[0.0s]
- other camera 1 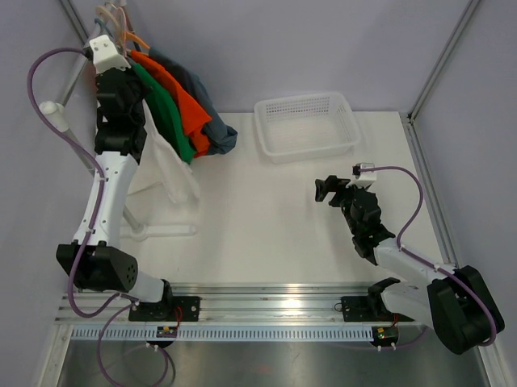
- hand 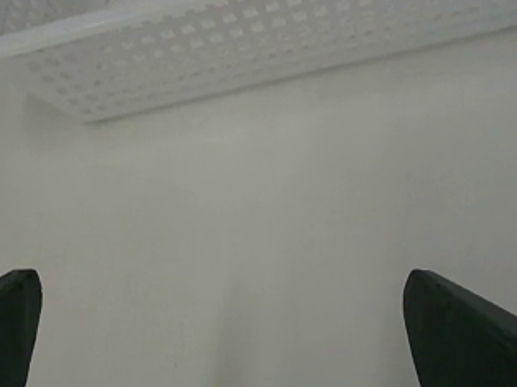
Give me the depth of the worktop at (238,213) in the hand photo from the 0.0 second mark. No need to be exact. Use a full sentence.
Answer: The camera depth at the worktop at (238,213) in the hand photo from the 0.0 second mark is 334 millimetres.
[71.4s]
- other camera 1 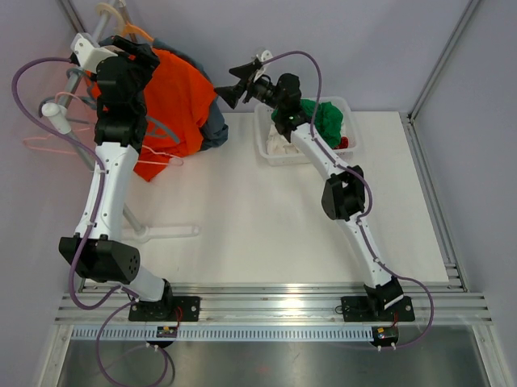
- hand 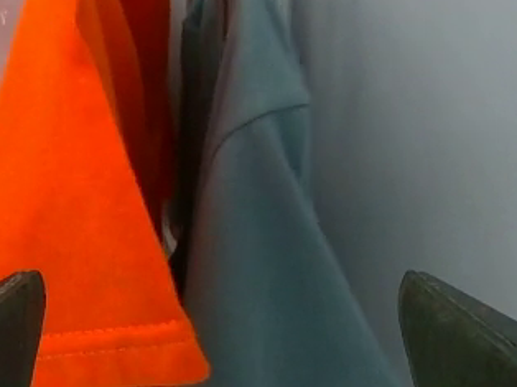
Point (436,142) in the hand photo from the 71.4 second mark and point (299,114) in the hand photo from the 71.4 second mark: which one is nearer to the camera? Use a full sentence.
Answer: Weighing point (436,142) in the hand photo from the 71.4 second mark against point (299,114) in the hand photo from the 71.4 second mark for camera distance, the nearer is point (299,114) in the hand photo from the 71.4 second mark.
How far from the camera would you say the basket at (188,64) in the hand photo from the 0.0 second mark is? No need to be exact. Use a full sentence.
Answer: The z-distance from the camera to the basket at (188,64) in the hand photo from the 0.0 second mark is 335 millimetres.
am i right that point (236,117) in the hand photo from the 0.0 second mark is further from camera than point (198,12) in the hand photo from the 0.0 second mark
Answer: yep
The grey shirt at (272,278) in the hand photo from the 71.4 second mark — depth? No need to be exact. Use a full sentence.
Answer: As far as I can tell, the grey shirt at (272,278) in the hand photo from the 71.4 second mark is 223 millimetres from the camera.
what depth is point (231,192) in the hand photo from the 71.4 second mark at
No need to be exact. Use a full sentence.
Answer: The distance between the camera and point (231,192) in the hand photo from the 71.4 second mark comes out to 212 millimetres.
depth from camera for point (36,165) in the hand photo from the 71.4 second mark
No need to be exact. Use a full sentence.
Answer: Measured from the camera, point (36,165) in the hand photo from the 71.4 second mark is 183 millimetres away.
